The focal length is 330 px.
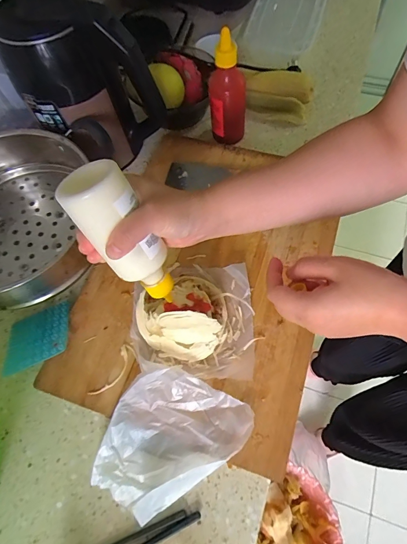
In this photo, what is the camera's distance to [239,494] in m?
0.38

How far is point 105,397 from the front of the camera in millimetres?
412

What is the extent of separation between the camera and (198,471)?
0.36 metres

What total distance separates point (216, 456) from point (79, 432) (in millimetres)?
176

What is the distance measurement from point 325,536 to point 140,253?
1.448ft

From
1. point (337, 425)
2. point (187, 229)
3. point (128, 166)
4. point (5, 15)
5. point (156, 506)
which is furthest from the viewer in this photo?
point (337, 425)

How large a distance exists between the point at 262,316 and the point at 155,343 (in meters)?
0.14

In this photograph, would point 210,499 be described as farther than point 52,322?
No

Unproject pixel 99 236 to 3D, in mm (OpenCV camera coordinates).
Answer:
(-91, -31, 294)

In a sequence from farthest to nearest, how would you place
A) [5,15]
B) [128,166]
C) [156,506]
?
[128,166] → [5,15] → [156,506]

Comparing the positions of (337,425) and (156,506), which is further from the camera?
(337,425)

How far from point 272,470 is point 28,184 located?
0.55 meters

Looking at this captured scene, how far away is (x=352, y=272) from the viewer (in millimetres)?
274

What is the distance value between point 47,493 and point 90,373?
139 mm

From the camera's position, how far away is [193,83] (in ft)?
1.87

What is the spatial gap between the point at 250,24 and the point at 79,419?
74.7 centimetres

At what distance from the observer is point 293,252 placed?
47.2 cm

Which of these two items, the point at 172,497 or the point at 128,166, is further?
the point at 128,166

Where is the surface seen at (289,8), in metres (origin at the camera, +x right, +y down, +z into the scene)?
(0.173, -0.531, 0.662)

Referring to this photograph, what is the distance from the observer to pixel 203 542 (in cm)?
35.9

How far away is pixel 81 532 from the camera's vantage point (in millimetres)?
374

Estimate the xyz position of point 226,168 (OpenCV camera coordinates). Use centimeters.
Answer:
(3.8, -17.1, 54.7)

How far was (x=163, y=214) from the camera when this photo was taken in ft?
0.98
